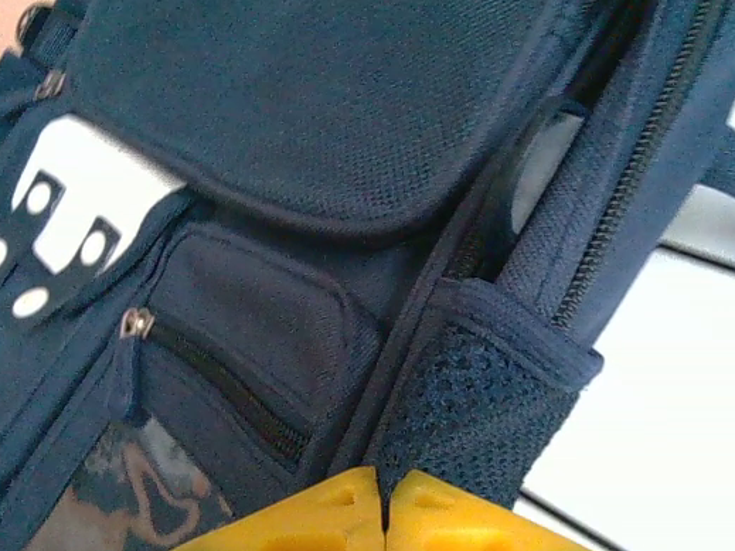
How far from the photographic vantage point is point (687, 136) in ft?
0.406

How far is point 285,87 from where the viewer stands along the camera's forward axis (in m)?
0.199

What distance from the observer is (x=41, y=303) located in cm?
23.9

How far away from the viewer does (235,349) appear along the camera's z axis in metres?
0.185

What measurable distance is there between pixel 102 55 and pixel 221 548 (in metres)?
0.269

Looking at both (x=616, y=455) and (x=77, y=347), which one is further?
(x=77, y=347)

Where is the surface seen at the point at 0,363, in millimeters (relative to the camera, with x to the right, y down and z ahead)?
(-158, 38, 238)

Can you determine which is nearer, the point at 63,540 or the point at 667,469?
the point at 667,469

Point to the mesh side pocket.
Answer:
(479, 401)

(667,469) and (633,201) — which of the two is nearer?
(633,201)

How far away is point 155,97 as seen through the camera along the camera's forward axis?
0.789ft

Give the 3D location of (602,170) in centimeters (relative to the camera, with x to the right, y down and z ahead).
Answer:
(4.9, -2.2, 11.7)

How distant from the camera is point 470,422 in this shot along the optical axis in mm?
101

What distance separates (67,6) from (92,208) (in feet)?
0.465

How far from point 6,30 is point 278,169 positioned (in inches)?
13.45

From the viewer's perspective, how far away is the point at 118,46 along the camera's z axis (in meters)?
0.265

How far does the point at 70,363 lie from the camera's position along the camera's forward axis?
223mm

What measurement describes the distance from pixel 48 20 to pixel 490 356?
32.3 cm
